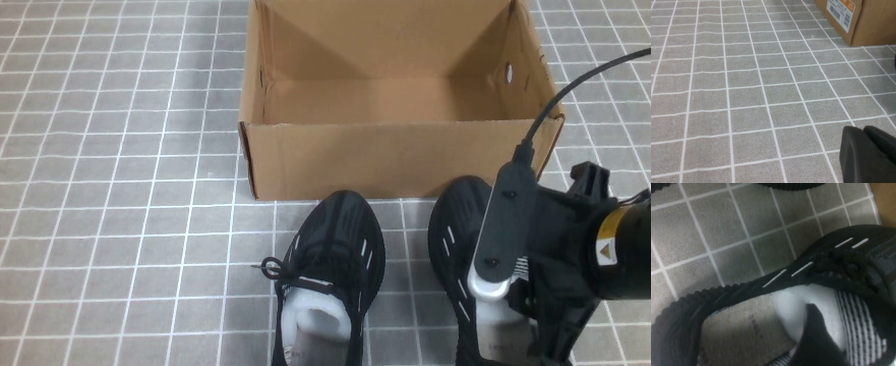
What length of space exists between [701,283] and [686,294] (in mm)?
15

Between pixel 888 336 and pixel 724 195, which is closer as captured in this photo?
pixel 888 336

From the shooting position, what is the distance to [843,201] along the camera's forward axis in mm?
257

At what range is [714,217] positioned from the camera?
20.6 cm

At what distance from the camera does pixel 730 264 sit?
21.0cm

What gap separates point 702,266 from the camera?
20.1 cm

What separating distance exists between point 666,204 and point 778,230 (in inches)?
4.00

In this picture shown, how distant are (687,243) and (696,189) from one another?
48 millimetres

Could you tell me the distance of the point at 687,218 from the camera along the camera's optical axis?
19.7cm

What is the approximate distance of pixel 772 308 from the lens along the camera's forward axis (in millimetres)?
203

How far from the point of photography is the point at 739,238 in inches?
8.42

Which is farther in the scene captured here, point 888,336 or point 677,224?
point 677,224

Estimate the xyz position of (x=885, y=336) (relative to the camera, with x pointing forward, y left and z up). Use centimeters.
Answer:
(12.5, -6.2, -3.2)

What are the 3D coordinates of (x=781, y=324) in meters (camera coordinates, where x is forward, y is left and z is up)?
(0.204, -0.010, -0.042)

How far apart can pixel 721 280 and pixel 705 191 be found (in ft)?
0.261

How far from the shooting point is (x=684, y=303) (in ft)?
0.584

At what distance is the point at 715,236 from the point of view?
0.206 metres

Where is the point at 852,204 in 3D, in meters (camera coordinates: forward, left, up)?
(0.262, -0.093, 0.082)

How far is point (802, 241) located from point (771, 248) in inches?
1.39

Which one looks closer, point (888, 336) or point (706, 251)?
point (888, 336)

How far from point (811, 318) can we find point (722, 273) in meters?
0.128
